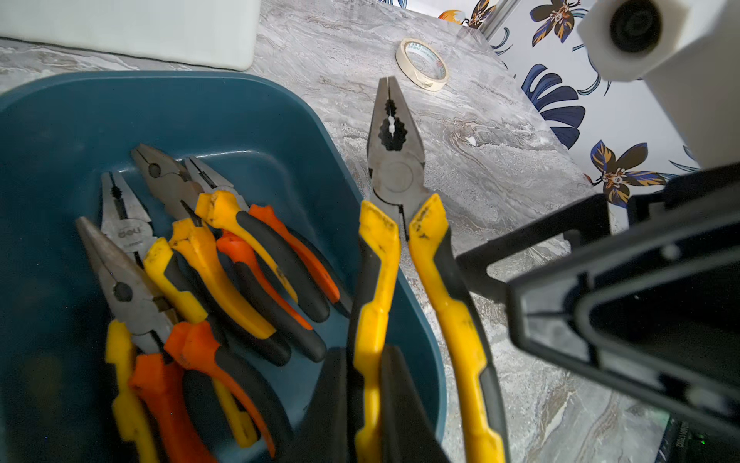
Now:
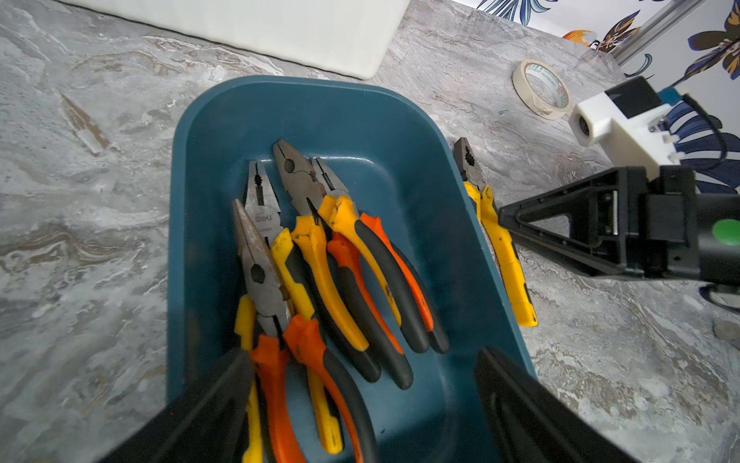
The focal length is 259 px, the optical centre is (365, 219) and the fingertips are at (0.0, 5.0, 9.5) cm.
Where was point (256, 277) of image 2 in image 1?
[123, 296]
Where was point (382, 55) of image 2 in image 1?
[253, 43]
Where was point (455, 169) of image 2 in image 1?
[334, 147]
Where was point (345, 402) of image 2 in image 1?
[247, 395]
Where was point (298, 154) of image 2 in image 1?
[164, 157]
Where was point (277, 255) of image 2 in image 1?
[151, 267]
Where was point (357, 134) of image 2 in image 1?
[234, 126]
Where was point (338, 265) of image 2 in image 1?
[233, 262]
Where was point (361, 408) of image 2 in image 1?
[268, 395]
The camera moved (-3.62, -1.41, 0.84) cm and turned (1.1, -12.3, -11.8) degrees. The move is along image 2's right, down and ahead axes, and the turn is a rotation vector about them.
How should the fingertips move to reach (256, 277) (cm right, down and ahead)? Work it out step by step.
In image 1: (123, 296)
Lens distortion: small
Corrected for the turn = (123, 296) rotated by (-1.1, 12.3, 11.8) degrees = (201, 251)
Parallax in x = 201 - 256 = -55 px
Pixels from centre = 201 - 365 = -164 px
Depth = (focal length × move right - pixels from centre × move ahead) / parallax = (259 × (-3.62) - (-164) × 0.84) / (-55) = (-937.58 - (-137.76)) / (-55) = -799.82 / (-55) = 14.5 cm
Right of the camera = (x - centre x) × depth / focal length = (256 - 365) × 14.5 / 259 = -6.1 cm
Down from the camera = (y - centre y) × depth / focal length = (277 - 219) × 14.5 / 259 = 3.2 cm
From the fingertips = (right, down, depth) - fingertips = (-6.1, 3.2, 14.5) - (0.0, 5.0, 9.5) = (-6.1, -1.8, 5.0) cm
If I closed now, would that point be between the fingertips? no
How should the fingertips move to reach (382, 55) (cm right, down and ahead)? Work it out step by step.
In image 1: (253, 43)
Lens distortion: small, but non-square pixels can throw off triangulation
Estimated depth ≈ 24.8 cm
Right of the camera ≈ 1.7 cm
Down from the camera ≈ -14.7 cm
From the fingertips = (right, down, depth) - fingertips = (1.7, -14.7, 24.8) - (0.0, 5.0, 9.5) = (1.7, -19.7, 15.3) cm
If I closed now, would that point be between the fingertips? no
